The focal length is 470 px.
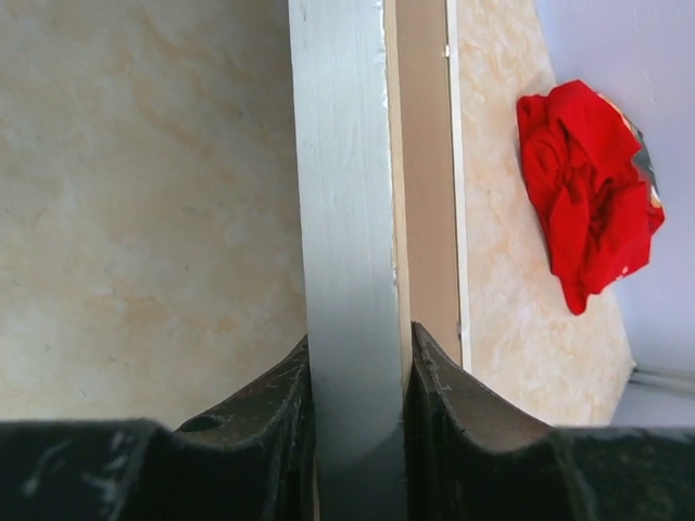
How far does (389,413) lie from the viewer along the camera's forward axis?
0.10m

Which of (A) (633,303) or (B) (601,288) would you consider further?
(A) (633,303)

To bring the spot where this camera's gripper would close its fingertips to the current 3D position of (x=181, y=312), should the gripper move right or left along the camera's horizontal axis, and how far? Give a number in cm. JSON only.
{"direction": "left", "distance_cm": 10.1}

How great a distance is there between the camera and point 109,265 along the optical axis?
25.1 cm

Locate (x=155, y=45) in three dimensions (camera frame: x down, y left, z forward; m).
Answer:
(-0.118, 0.104, 0.264)

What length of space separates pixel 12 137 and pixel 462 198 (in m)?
0.33

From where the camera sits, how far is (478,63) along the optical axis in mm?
453

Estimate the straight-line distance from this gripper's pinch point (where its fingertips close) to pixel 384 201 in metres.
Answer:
0.06

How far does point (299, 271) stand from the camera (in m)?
0.32

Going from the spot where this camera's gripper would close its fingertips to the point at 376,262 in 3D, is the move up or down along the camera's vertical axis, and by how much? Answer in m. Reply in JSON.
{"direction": "up", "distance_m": 0.021}

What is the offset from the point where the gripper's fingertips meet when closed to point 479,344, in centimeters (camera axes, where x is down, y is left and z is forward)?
(6.2, -12.4, 30.8)

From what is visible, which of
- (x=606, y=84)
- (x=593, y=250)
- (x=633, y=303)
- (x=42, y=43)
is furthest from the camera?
(x=633, y=303)

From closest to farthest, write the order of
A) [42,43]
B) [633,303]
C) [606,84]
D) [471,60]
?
[42,43]
[471,60]
[606,84]
[633,303]

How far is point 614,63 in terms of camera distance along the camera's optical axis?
53.0 cm

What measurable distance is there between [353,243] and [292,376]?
0.03 metres

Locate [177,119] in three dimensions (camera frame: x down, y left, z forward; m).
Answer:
(-0.079, 0.095, 0.272)

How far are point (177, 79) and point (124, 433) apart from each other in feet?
0.91

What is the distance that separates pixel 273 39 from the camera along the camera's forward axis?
1.017 ft

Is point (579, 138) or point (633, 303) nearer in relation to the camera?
point (579, 138)

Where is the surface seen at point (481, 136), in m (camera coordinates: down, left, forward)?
(-0.123, -0.133, 0.455)

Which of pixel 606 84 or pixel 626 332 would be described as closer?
pixel 606 84

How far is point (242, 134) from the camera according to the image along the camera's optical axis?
29.7cm

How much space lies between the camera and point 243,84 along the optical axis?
29.7 centimetres

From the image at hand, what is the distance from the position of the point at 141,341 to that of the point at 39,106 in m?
0.12

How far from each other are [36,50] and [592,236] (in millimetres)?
514

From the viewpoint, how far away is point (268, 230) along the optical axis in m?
0.31

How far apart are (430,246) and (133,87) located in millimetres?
243
